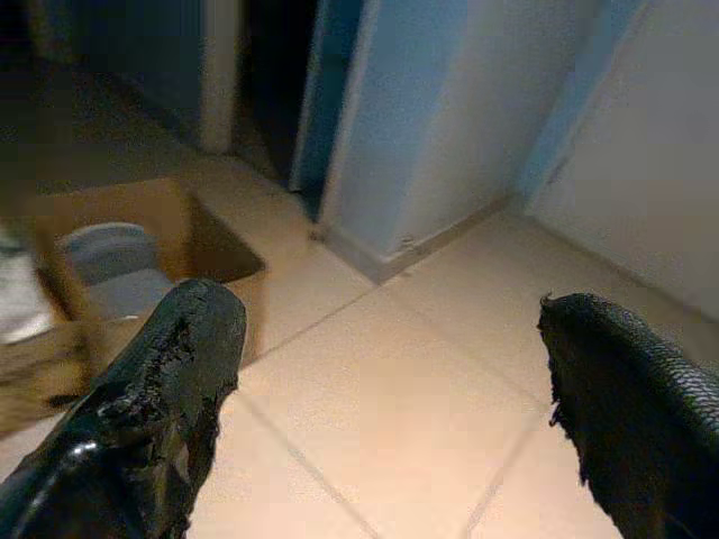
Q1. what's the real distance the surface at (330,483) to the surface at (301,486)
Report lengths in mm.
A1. I'd say 56 mm.

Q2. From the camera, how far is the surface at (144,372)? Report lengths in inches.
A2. 2.5 in, roughly.

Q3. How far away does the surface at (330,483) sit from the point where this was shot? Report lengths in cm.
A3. About 87.0 cm.

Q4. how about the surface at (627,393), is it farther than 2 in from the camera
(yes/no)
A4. yes

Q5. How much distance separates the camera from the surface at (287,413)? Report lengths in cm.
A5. Maybe 95.4 cm.

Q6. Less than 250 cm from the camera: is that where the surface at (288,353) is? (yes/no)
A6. yes

